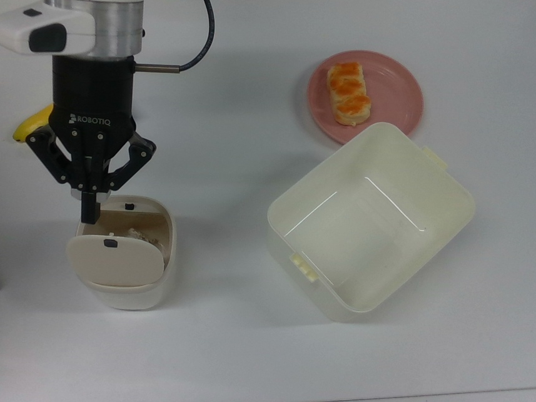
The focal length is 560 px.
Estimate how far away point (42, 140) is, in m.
0.552
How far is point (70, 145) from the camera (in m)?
0.544
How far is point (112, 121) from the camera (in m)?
0.537
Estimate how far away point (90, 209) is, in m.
0.576
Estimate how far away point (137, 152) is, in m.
0.551
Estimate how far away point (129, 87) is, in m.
0.529
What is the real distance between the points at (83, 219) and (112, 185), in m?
0.053
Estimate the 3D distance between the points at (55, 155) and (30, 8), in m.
0.148
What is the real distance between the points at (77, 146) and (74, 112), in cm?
4.4
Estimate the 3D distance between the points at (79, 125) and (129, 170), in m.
0.066
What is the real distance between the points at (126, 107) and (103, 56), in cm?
5.4
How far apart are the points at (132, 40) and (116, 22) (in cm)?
2.5
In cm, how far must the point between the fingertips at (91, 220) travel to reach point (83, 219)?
1.3
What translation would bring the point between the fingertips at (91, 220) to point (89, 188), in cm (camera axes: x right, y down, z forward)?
0.2, -3.4, -1.5
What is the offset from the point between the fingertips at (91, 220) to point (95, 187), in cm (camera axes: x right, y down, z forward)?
1.1, -3.5, -2.9
